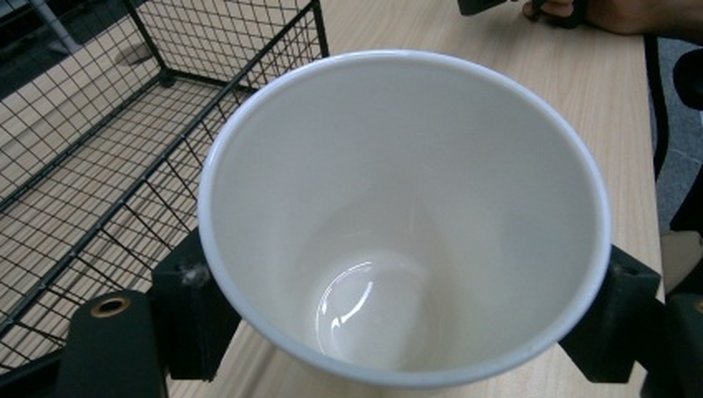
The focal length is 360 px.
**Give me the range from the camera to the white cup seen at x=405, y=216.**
It's roughly 11.6 centimeters from the lens.

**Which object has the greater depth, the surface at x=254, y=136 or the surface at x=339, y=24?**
The surface at x=339, y=24, it's more distant.

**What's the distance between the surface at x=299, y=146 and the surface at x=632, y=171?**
That's roughly 28.3 centimeters.

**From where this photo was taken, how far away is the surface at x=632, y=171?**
26.2 centimeters, roughly.

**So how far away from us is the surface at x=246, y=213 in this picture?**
It's about 7.0 centimeters away.

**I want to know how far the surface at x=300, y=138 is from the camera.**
8.0 centimeters from the camera.

